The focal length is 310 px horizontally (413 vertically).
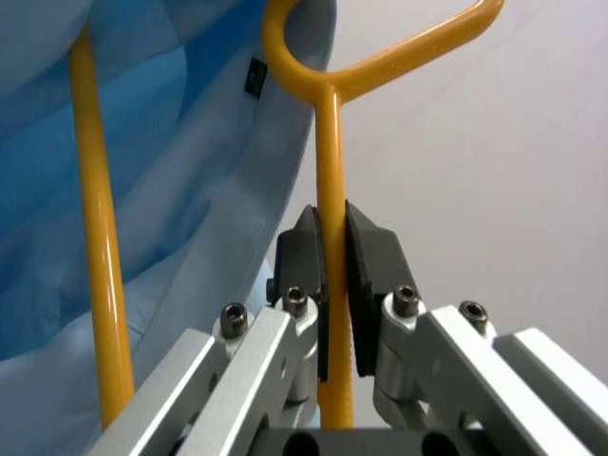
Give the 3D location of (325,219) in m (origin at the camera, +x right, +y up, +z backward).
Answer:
(0.009, 0.003, -0.122)

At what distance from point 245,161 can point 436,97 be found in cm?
60.0

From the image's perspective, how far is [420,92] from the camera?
0.66 meters

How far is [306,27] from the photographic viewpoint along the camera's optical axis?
6.27 inches

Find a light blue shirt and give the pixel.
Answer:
(171, 124)

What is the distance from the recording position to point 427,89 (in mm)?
657

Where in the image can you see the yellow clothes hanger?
(329, 142)

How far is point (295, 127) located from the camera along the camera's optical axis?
16.8cm

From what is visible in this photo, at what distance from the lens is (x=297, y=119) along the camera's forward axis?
16.7cm

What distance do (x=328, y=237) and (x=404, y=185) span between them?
1.833 feet

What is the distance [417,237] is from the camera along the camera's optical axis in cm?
61.3

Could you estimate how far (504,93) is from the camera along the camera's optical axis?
0.63 m

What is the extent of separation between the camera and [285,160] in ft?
0.56

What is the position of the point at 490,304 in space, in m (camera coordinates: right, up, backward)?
(0.350, -0.104, -0.564)

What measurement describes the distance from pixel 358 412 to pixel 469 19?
52.8cm

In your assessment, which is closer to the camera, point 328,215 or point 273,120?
point 328,215

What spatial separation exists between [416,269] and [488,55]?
37.8cm
